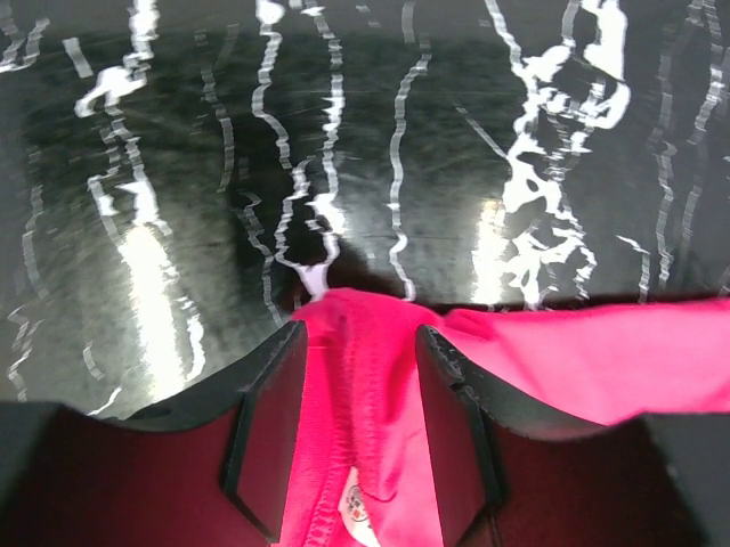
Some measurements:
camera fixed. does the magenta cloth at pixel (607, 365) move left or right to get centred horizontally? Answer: Left.
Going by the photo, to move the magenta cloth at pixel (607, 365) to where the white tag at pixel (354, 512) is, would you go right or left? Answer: Left.
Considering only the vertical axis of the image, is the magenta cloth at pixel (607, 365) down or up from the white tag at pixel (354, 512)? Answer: Up.
